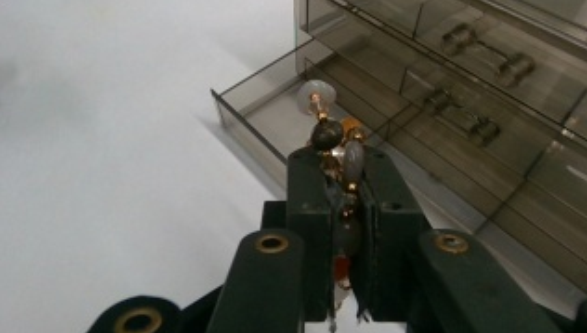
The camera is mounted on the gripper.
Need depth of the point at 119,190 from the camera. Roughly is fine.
roughly 23 centimetres

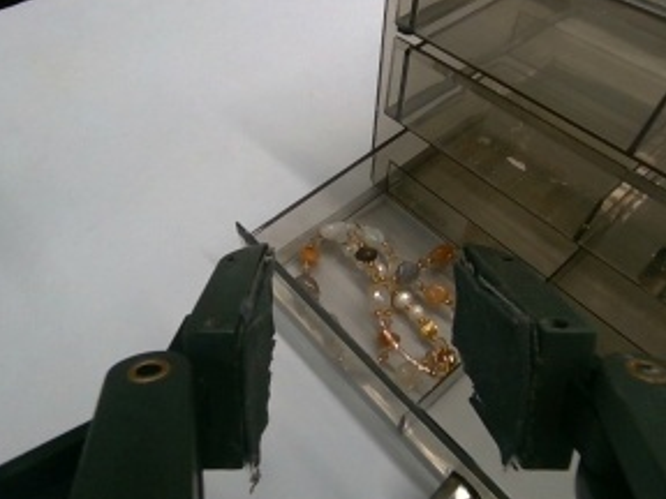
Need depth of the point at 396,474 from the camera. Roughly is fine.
roughly 15 centimetres

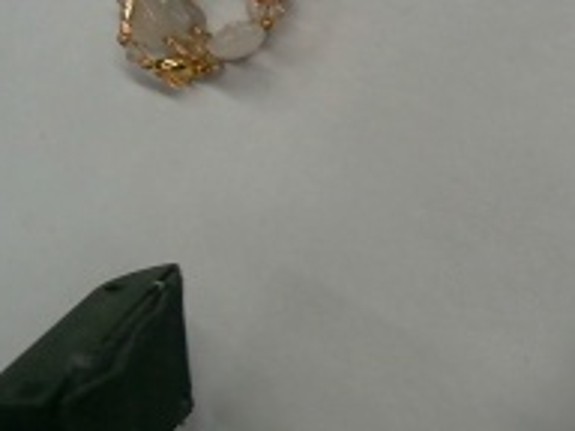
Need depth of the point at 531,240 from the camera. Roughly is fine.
roughly 11 centimetres

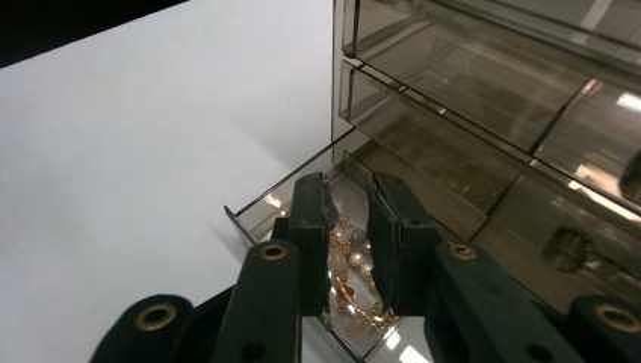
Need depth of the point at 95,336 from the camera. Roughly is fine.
roughly 14 centimetres

